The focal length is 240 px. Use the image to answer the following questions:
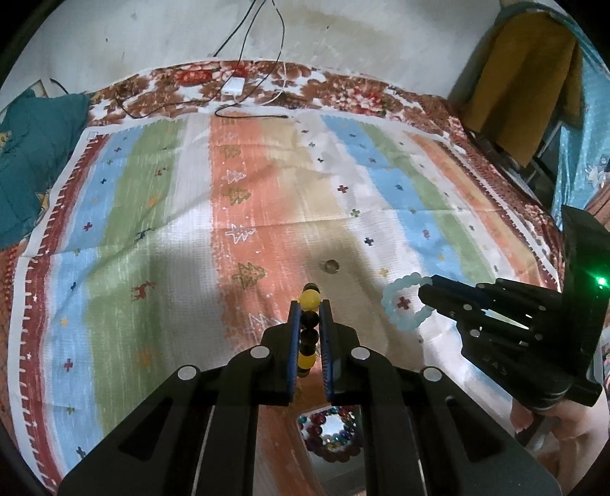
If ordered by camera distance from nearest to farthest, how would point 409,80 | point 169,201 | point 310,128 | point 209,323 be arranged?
1. point 209,323
2. point 169,201
3. point 310,128
4. point 409,80

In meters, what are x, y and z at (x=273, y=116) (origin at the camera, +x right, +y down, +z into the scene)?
(-0.097, -0.365, 0.550)

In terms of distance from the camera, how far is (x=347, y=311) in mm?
289

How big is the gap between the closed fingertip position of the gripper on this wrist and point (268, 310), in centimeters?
14.8

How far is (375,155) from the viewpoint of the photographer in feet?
1.800

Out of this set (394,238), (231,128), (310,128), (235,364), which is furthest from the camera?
(310,128)

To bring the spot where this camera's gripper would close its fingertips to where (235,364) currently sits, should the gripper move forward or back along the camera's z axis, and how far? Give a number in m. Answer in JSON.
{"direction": "back", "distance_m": 0.060}

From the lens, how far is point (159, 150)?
0.386 meters

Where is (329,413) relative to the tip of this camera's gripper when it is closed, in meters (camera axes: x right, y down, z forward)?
(0.021, 0.136, 0.075)

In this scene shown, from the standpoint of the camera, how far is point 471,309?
0.137 m

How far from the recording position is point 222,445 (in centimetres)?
3.9

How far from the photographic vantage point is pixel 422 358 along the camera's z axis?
256 mm

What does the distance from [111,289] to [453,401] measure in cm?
34.2

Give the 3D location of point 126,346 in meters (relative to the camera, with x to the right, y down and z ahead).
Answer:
(-0.208, 0.107, 0.190)

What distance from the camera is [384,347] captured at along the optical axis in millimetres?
269

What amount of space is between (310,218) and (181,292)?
0.218m

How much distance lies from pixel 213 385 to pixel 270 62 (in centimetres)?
98.9

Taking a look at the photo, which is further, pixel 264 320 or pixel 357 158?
pixel 357 158

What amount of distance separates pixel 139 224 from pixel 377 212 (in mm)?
395

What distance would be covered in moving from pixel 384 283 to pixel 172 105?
71.7cm

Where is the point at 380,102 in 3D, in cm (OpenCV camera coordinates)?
(28.8, -61.1, 78.5)

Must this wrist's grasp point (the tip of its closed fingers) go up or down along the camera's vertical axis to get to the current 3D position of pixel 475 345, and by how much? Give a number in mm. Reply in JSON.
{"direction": "down", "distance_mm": 22}

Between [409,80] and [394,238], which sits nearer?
[394,238]

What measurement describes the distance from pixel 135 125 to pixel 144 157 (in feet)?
0.653

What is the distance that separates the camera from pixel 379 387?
0.200 feet

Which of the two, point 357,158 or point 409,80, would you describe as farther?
point 409,80

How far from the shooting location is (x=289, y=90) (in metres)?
0.657
